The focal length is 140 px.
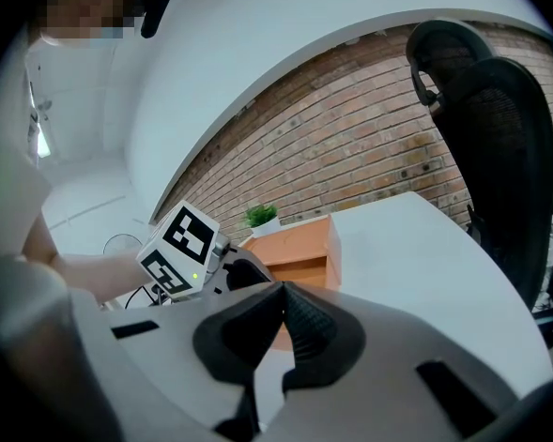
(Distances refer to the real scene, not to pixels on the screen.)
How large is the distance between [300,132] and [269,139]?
0.183 m

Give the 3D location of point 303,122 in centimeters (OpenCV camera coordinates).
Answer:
(13.0, -48.0, 59.3)

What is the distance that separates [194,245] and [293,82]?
82.4cm

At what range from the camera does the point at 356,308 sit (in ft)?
0.198

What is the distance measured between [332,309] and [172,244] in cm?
14.0

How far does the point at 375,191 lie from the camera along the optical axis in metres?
0.567

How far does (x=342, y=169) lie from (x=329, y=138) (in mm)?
159

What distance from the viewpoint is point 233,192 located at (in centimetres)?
100.5

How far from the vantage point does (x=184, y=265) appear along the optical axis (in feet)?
0.400

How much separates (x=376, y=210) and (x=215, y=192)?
1.102 m

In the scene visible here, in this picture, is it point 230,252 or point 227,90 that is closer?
point 230,252

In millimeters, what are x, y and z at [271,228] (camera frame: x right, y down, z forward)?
(-16, 25, 471)

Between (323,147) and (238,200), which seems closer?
(323,147)

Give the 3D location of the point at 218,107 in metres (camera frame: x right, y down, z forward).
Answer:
(-0.333, -0.626, 0.625)

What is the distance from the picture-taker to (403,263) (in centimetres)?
18.7

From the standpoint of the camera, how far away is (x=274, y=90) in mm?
576

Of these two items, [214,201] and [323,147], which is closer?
[323,147]

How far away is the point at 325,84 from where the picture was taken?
18.38 inches

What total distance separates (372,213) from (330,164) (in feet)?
1.083

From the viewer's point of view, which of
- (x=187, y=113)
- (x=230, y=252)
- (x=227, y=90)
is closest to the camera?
(x=230, y=252)

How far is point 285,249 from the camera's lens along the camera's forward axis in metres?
0.291

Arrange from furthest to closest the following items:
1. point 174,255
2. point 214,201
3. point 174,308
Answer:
point 214,201 > point 174,255 > point 174,308

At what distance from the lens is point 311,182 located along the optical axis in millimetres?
702
